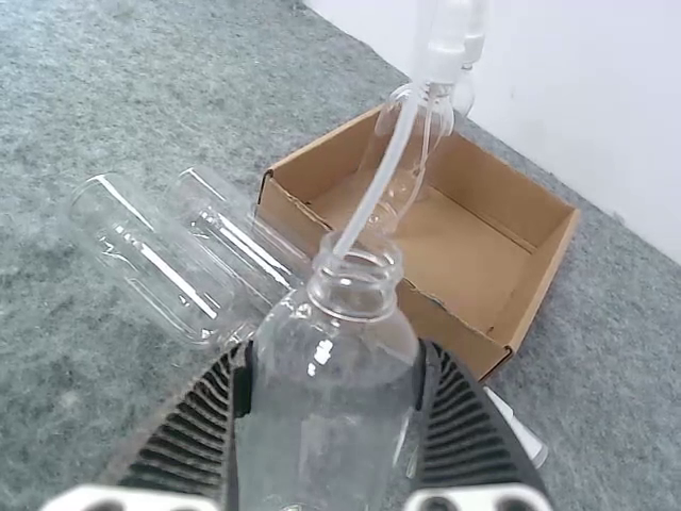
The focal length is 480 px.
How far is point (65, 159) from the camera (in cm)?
28.8
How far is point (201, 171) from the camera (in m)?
0.315
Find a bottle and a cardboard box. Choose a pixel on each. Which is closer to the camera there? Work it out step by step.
Bottle: pixel (336, 345), depth: about 11.6 cm
Cardboard box: pixel (483, 244), depth: about 35.4 cm
Comparison: 11.6 < 35.4
Answer: bottle
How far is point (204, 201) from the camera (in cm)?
29.9
